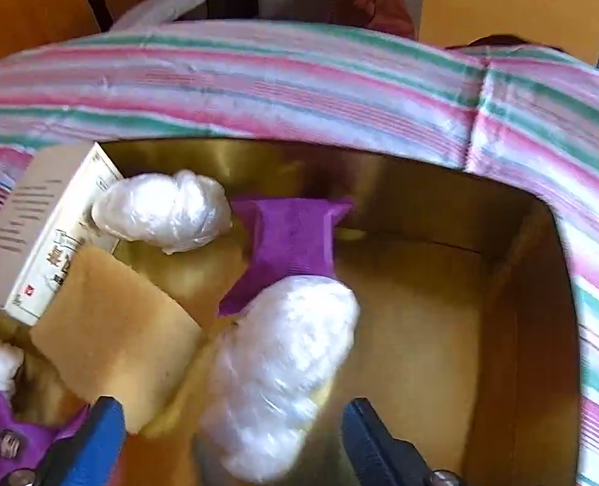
Q1. How far is point <409, 103> beyond point <392, 420> as seen from the camera, in cm? Leave out the unit.
A1. 12.4

Q2. Find the depth of point <520, 350>. Give it in cm. Leave out the unit.
A2. 15.1

Q3. What depth does the camera see the white wad near <284, 370> at, in cm? Leave out the unit.
A3. 11.5

Q4. Can you tell how far point <344, 485> is from the camera, in cm? Leave out the unit.
A4. 13.0

Q5. checking depth order, point <123, 221> or point <36, 449> nearer the camera?
A5. point <36, 449>

Q6. Depth estimate for point <0, 408>, please. Give it in cm. Leave out the unit.
A6. 11.6

Q7. Give me the direct distance from point <123, 221> to the white wad near <284, 370>. Give it in cm. Leave out the unit.
A7. 9.9

